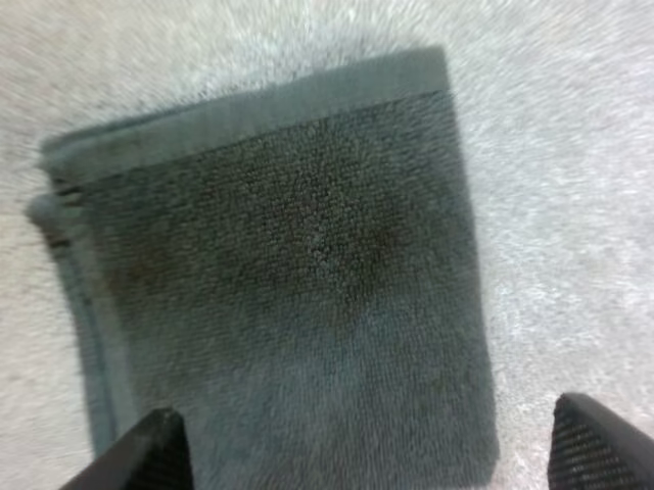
Input: Estimate depth: the point at (x=349, y=222). Tell me briefly.
Output: Maybe 220 millimetres.
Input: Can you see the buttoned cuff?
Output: no
Input: What's the z-distance of the towel near (x=295, y=296) from the camera? Tell me briefly.
Output: Roughly 224 millimetres.
